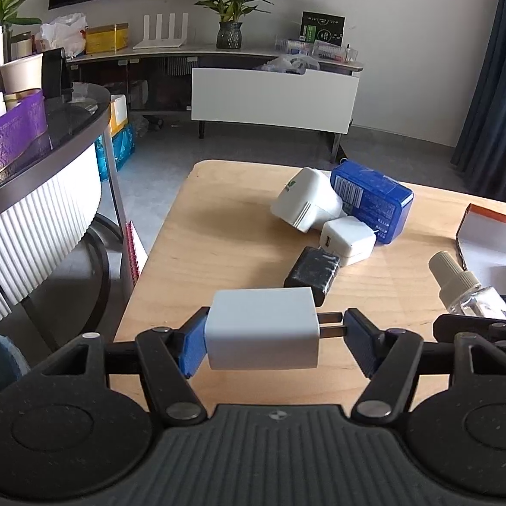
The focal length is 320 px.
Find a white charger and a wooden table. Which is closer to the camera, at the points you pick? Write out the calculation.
White charger: at (263, 327), depth ≈ 12.8 cm
Wooden table: at (217, 240), depth ≈ 30.2 cm
Depths: 12.8 < 30.2
Closer to the camera: white charger
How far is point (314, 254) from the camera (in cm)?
27.1
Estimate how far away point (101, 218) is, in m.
0.840
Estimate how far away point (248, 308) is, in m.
0.140
